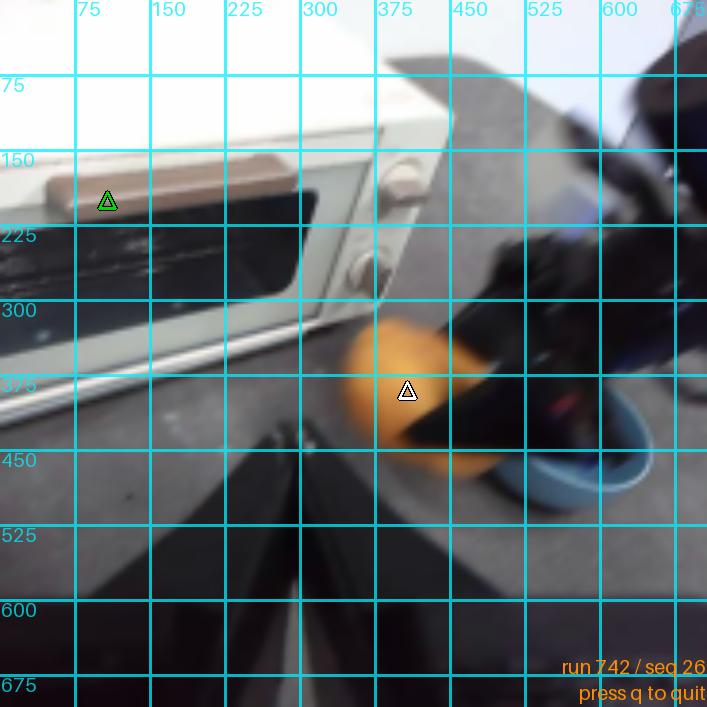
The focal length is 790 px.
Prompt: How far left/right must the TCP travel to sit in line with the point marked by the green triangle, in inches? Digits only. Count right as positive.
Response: -3.6

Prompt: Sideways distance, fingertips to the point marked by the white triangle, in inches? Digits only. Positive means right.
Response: 2.3

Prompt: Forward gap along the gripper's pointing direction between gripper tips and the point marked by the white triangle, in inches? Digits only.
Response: 10.3

